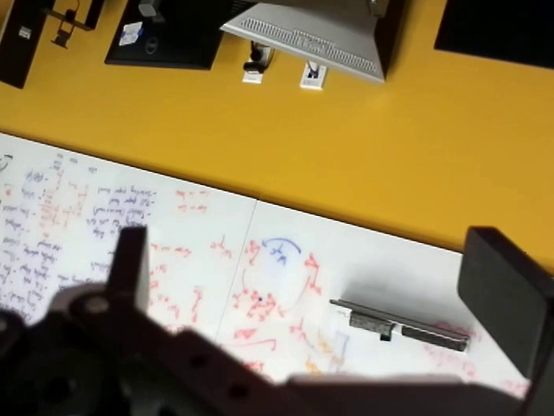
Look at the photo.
Checking the spot at pixel (434, 300) against the spot at pixel (265, 393), the one with less depth is the spot at pixel (265, 393).
Out of the spot at pixel (341, 179) and the spot at pixel (128, 47), the one further from the camera is the spot at pixel (128, 47).
In this photo, of the spot at pixel (426, 355) and the spot at pixel (86, 195), the one closer to the camera is the spot at pixel (426, 355).
The spot at pixel (423, 129) lies at roughly 1.58 m from the camera.
The distance from the spot at pixel (86, 195) to the spot at pixel (426, 355) is 1.45 m.
